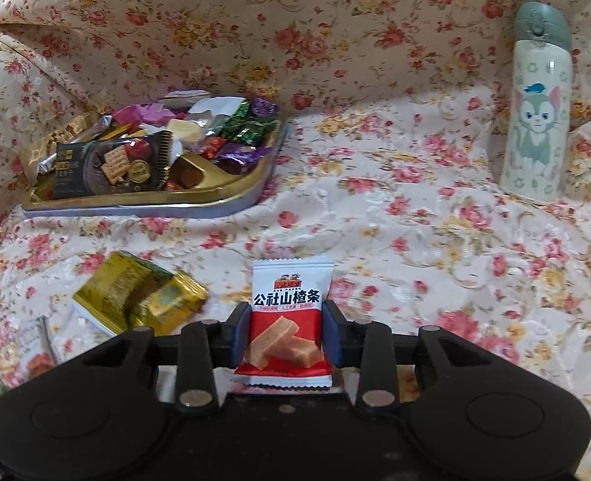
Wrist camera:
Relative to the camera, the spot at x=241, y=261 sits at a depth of 20.5 cm.
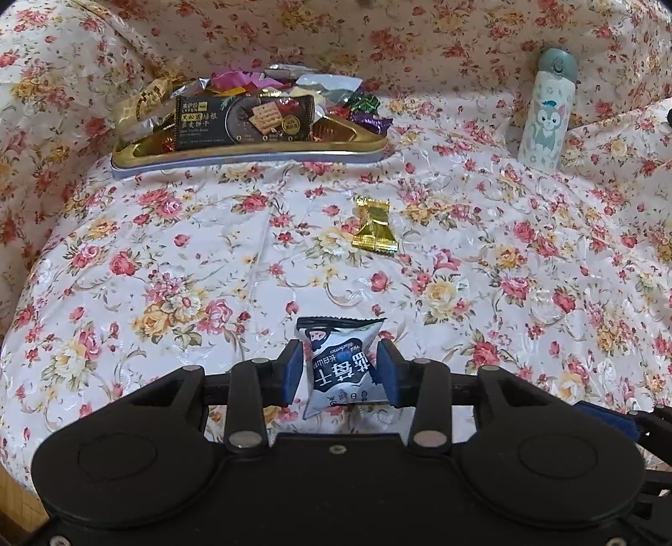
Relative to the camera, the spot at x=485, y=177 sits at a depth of 32.5 cm.
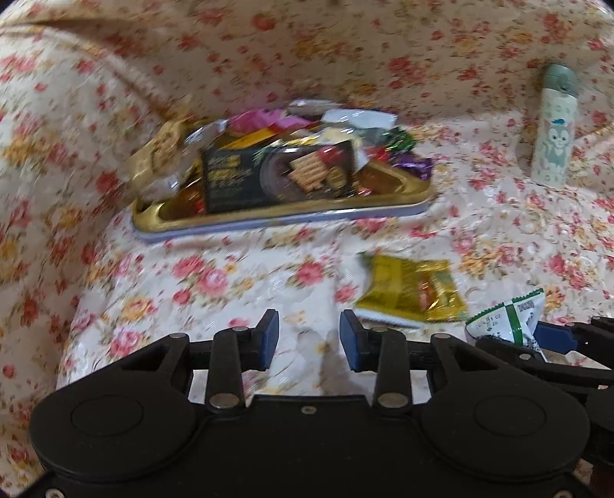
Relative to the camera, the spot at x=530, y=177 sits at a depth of 34.6 cm.
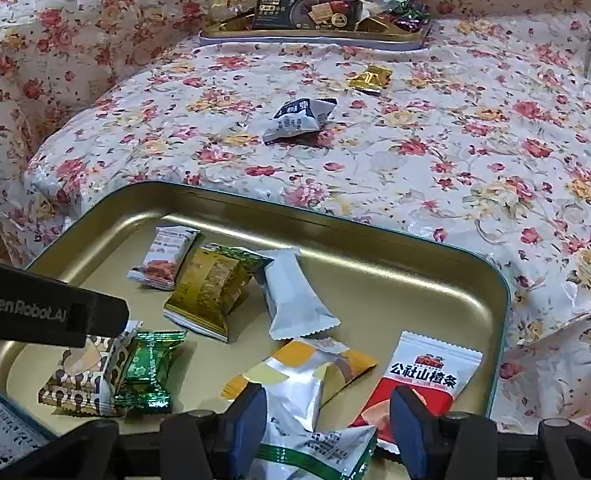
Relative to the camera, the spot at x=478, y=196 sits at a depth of 32.0 cm.
